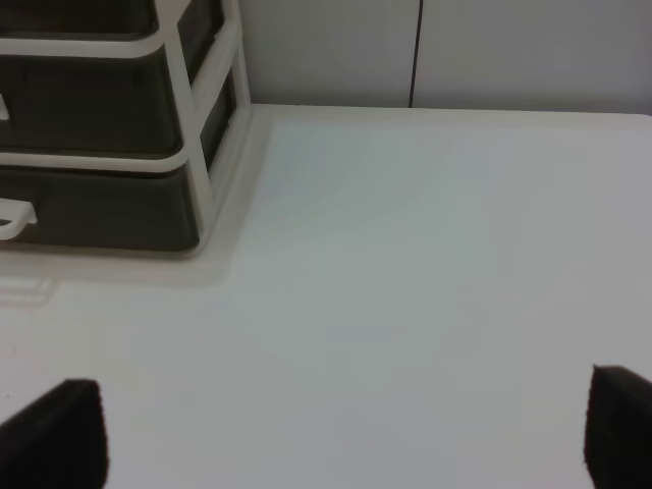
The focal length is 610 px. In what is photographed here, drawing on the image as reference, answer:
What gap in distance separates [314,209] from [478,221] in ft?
0.479

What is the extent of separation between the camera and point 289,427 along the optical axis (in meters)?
0.406

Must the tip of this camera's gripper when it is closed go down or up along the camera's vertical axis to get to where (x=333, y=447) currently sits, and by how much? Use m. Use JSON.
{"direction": "down", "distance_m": 0.097}

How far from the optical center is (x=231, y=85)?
62.0 centimetres

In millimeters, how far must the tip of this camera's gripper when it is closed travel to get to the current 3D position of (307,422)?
301

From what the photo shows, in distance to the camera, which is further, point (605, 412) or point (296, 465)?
point (296, 465)

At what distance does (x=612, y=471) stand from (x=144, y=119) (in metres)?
0.372

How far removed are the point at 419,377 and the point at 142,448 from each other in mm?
190

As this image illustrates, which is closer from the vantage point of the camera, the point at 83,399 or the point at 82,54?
the point at 83,399

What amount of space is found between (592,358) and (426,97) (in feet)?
1.189

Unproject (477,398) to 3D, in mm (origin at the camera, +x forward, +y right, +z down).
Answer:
(418, 104, 102)

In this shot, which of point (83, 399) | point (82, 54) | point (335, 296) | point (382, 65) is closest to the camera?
point (83, 399)

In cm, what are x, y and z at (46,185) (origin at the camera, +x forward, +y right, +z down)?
(45.6, -20.4, -4.6)

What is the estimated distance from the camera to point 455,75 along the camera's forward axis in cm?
67.3

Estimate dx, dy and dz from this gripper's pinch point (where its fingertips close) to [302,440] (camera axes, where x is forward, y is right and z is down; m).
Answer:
(0.279, -0.019, 0.094)

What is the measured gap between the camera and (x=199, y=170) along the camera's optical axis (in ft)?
1.576

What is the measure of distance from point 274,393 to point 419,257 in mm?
171

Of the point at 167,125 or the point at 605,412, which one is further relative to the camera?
the point at 167,125

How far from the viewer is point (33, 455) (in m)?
0.094

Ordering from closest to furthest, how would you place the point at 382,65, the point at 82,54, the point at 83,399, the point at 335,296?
the point at 83,399, the point at 82,54, the point at 335,296, the point at 382,65

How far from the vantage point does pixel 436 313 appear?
47.0cm

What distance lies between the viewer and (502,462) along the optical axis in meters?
0.386

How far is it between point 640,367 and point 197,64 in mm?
402

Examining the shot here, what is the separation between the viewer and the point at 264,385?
0.429m

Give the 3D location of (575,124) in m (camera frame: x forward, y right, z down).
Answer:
(0.642, 0.261, -0.129)

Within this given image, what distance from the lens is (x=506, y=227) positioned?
0.536 metres

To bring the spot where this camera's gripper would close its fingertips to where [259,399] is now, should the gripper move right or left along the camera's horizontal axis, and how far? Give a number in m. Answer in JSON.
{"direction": "left", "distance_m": 0.049}
